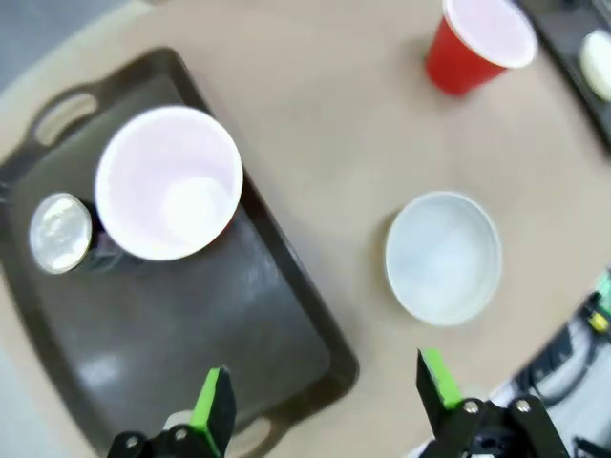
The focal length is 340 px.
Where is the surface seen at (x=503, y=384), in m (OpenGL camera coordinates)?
(0.236, -0.168, -0.357)

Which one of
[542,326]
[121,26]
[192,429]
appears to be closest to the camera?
[192,429]

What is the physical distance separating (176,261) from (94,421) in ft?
0.693

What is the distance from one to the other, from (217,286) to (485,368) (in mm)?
312

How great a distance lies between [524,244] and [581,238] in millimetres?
118

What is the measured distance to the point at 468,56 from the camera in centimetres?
24.4

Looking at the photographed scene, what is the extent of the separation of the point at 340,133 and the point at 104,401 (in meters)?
0.372

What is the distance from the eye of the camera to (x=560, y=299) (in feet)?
1.199

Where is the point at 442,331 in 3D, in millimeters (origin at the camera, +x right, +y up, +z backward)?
(139, -90, -343)

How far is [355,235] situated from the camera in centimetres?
32.8

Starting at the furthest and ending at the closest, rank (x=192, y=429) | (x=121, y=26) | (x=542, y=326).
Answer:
1. (x=542, y=326)
2. (x=121, y=26)
3. (x=192, y=429)

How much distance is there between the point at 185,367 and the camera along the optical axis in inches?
11.91

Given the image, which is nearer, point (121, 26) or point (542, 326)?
point (121, 26)

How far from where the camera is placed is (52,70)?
10.96 inches

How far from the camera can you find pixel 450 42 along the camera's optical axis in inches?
9.70

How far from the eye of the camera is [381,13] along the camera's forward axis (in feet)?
1.072

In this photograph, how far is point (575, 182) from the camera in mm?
366

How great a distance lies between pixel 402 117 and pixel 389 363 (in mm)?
254

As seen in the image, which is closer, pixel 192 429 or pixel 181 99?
pixel 192 429

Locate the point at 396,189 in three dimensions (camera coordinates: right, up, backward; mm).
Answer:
(84, 58, -333)

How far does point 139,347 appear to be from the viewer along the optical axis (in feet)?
0.977

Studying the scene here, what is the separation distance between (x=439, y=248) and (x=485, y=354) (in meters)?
0.141

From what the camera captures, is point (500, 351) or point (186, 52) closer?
point (186, 52)
